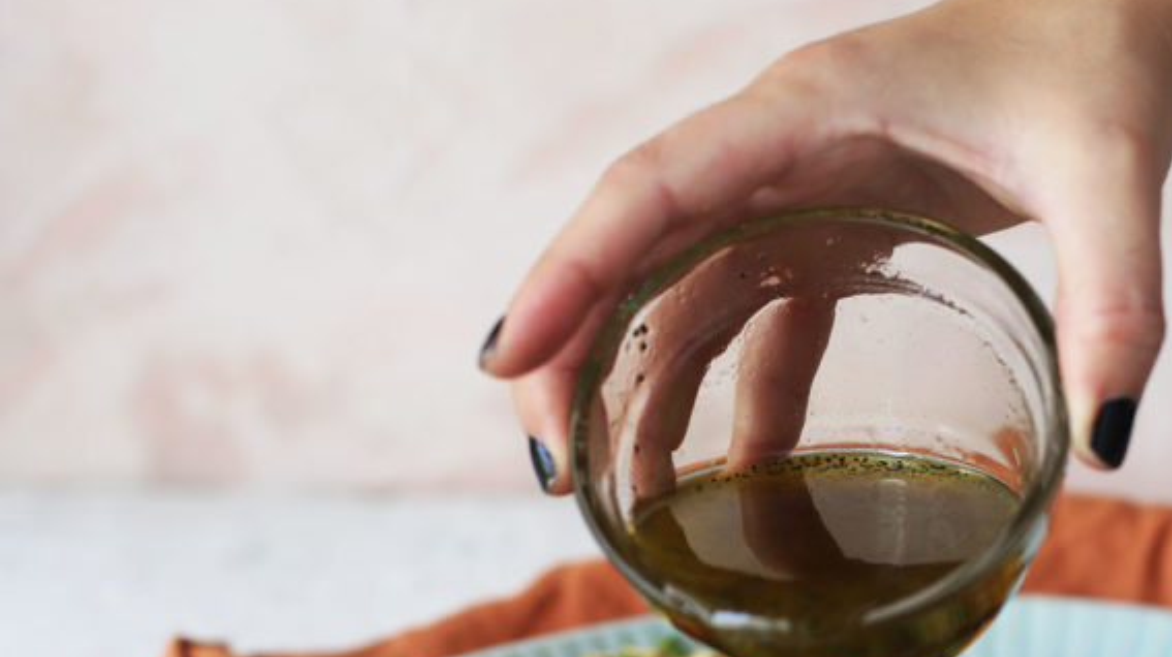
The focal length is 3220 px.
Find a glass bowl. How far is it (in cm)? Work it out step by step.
Location: (823, 443)
Endpoints: (588, 517), (1057, 362)
Apparent size = √((1057 − 588)² + (517 − 362)²) = 494 px
True size ≈ 10.6 cm
Distance = focal length × true size / apparent size = 3220 × 10.6 / 494 = 69.1 cm
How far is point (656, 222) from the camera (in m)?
0.707
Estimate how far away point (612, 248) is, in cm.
70.4
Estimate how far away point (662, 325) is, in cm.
69.3
